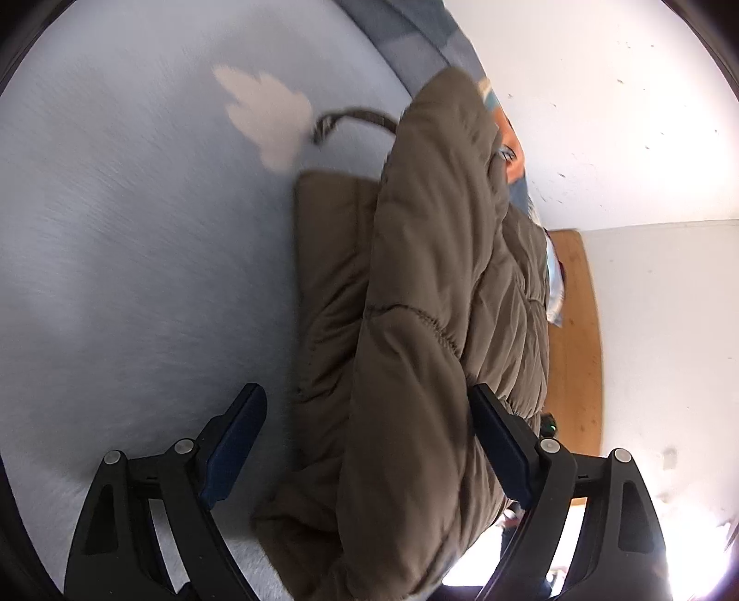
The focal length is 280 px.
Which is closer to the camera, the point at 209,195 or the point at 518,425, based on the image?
the point at 518,425

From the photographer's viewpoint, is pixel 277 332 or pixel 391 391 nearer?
pixel 391 391

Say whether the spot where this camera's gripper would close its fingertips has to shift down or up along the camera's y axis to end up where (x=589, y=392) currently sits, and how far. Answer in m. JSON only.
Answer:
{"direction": "down", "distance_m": 0.317}

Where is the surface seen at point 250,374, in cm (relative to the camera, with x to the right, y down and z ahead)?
(-5.1, 2.9, 11.6)

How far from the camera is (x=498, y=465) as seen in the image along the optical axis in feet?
0.269

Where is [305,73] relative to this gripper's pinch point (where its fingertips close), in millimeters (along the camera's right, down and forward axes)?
(-48, -220, 33)

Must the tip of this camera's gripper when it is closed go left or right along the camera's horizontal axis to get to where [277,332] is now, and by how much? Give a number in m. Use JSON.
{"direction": "left", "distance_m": 0.042}

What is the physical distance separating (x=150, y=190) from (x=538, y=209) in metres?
1.443

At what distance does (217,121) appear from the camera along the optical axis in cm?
10.7

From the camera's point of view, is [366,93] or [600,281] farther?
[600,281]

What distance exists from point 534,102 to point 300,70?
2.997 ft

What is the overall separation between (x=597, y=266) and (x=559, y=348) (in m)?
0.492

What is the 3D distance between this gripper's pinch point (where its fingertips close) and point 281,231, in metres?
0.087

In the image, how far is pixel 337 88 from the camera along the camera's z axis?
197 millimetres

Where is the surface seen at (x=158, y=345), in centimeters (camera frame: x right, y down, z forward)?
(-7.6, 1.3, 8.4)

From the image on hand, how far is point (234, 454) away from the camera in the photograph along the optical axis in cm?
8.0

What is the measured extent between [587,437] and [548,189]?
3.546 ft

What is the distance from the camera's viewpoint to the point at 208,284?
10.4cm

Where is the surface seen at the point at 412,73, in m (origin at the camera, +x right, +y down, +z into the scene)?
(0.066, -0.339, 0.304)

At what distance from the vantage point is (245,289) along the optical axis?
120 millimetres

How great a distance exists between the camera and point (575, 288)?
106.7cm

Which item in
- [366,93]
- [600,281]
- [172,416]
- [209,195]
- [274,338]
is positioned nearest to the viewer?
[172,416]

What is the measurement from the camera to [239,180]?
0.120m

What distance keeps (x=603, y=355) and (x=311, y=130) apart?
1.371m

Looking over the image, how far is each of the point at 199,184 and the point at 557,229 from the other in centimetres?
158.0

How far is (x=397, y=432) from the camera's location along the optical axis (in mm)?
85

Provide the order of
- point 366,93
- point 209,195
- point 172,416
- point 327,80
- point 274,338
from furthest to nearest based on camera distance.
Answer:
1. point 366,93
2. point 327,80
3. point 274,338
4. point 209,195
5. point 172,416
